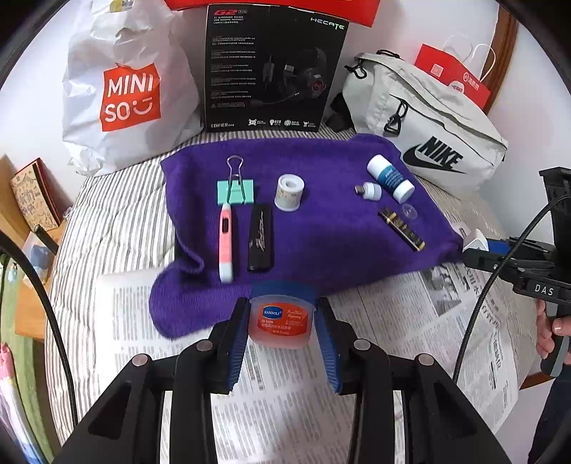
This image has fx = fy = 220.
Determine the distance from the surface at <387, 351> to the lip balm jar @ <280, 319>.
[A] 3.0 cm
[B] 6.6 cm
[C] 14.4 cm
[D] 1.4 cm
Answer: C
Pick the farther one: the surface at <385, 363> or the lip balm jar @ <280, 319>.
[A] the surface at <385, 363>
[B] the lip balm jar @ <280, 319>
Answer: B
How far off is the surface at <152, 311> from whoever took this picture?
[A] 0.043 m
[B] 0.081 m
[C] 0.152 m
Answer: C
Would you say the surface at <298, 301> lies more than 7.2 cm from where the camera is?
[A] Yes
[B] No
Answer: A
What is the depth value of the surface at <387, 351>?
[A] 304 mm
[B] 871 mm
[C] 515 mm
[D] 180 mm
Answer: D
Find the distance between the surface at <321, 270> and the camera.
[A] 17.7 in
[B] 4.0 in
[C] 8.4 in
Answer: C
